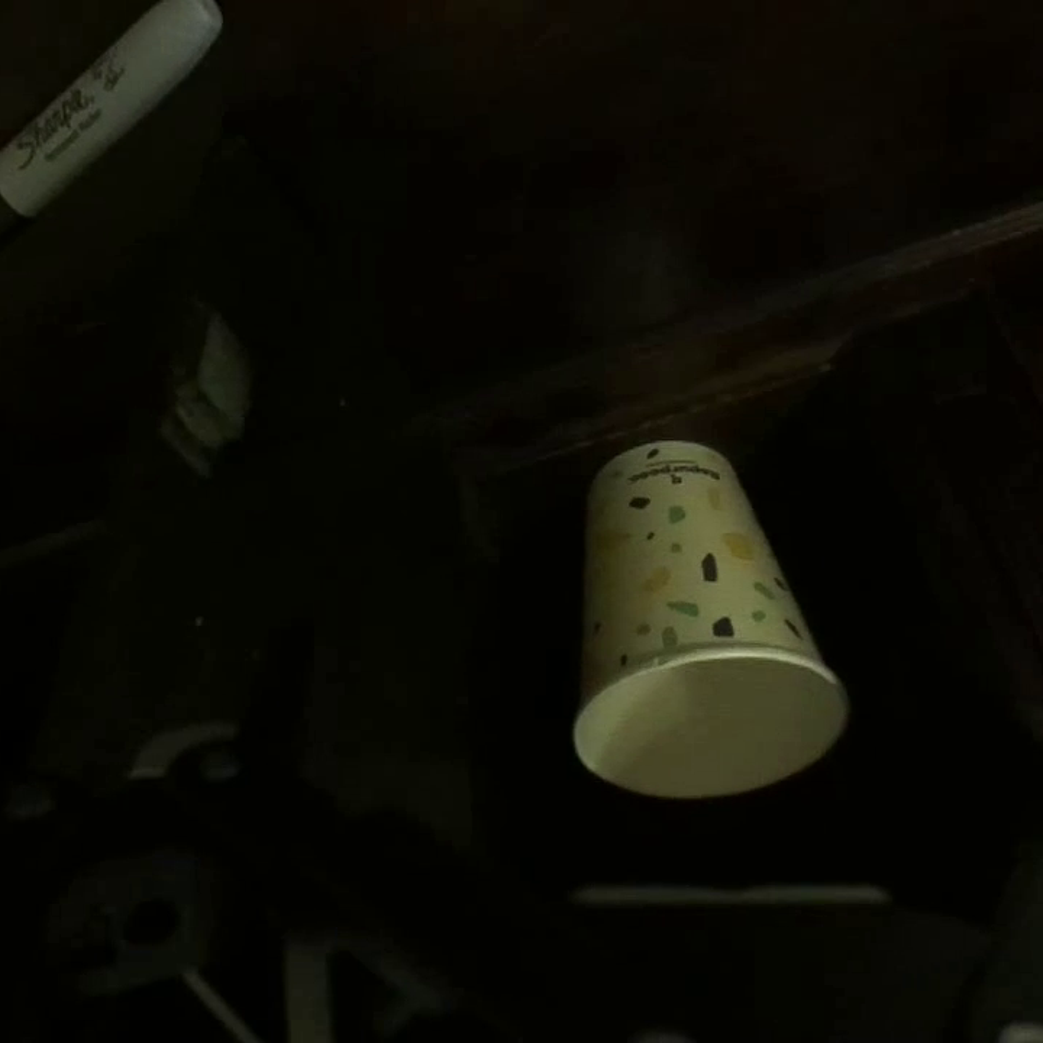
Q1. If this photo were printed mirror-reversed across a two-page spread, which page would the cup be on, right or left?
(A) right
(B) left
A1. B

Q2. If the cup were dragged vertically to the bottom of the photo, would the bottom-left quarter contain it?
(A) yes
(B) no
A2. B

